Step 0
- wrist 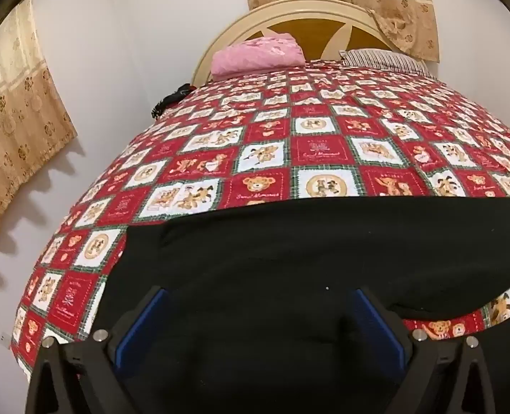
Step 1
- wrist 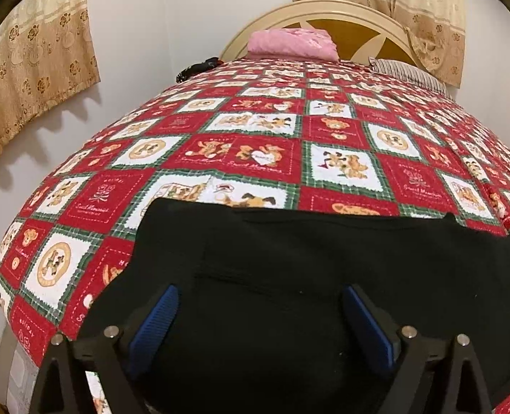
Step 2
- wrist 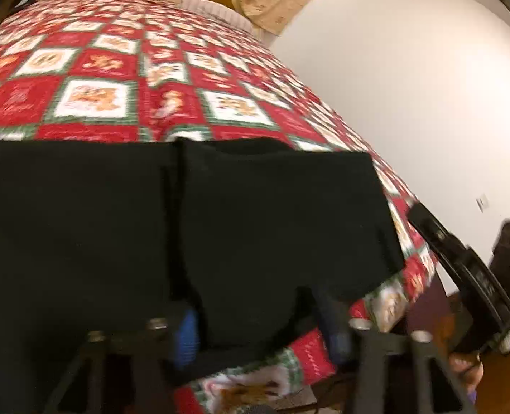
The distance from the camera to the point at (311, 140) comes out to eleven inches.
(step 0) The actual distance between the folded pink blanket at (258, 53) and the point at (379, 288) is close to fifty-one inches.
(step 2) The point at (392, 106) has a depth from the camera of forty-five inches.
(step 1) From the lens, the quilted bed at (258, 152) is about nine inches away.
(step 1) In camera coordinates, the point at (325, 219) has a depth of five inches.
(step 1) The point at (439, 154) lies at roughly ten inches from the camera.
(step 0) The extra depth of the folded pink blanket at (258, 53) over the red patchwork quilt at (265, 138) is twenty-six inches.
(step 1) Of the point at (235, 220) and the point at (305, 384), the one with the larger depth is the point at (235, 220).
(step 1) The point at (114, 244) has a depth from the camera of six inches.
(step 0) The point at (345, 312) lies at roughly five inches from the camera.
